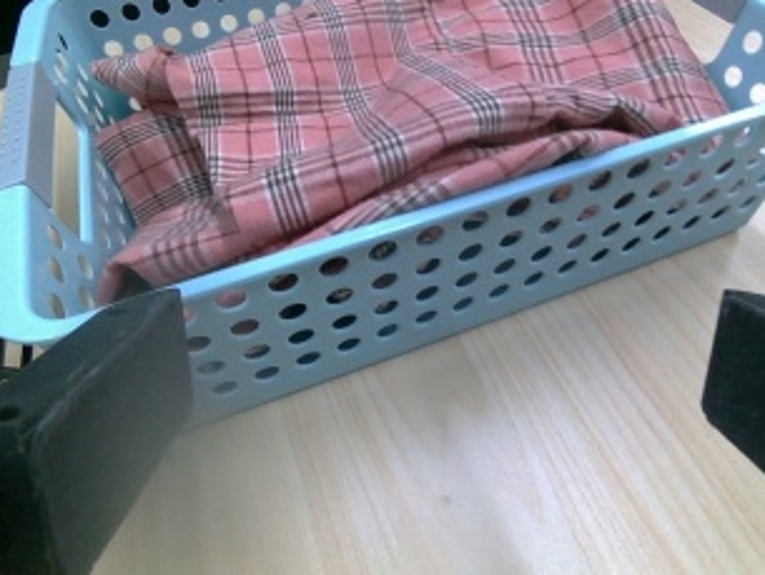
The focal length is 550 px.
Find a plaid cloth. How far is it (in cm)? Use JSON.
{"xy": [420, 89], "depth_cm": 18.6}
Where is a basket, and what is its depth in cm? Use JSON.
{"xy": [334, 305], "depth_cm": 17.4}
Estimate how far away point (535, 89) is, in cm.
17.1
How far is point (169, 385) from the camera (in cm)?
8.7
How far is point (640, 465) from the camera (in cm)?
18.8
